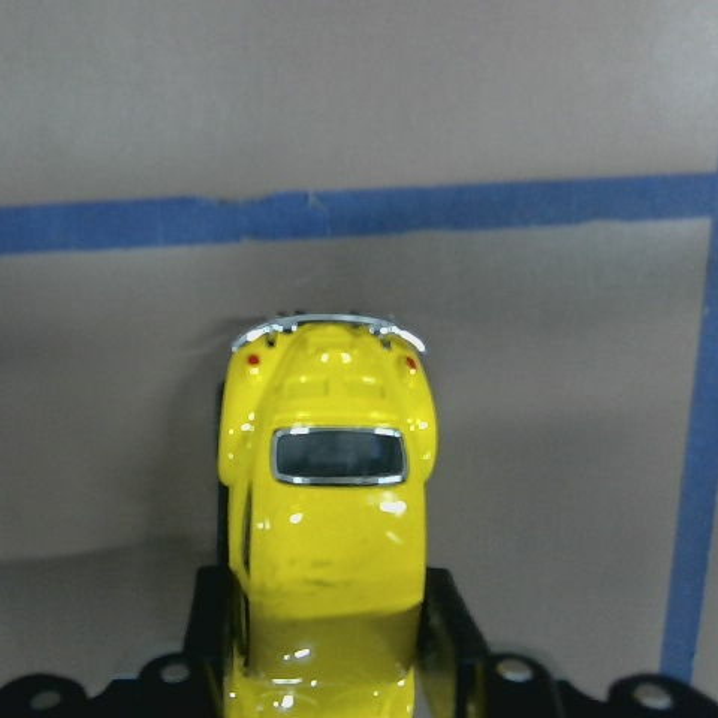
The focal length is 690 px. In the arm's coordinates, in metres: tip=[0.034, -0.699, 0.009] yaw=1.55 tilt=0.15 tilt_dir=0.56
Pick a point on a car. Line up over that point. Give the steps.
Car: at (328, 412)
Spot straight below the gripper: (307, 556)
Error right in the picture ≈ 0.000 m
Error up in the picture ≈ 0.051 m
Picture right, in the arm's axes = (cos(yaw), sin(yaw)) = (cos(1.55), sin(1.55)) = (0.021, 1.000)
Picture up, in the arm's axes = (-sin(yaw), cos(yaw)) = (-1.000, 0.021)
Move = error right × picture right + error up × picture up = 0.000 × (0.021, 1.000) + 0.051 × (-1.000, 0.021) = (-0.051, 0.001) m
New position = tip + move = (0.034, -0.699) + (-0.051, 0.001) = (-0.017, -0.698) m
Distance to move = √((-0.051)² + 0.001²) = 0.051 m
Already lined up (within 0.02 m)? 0.051 ≥ 0.02, so no
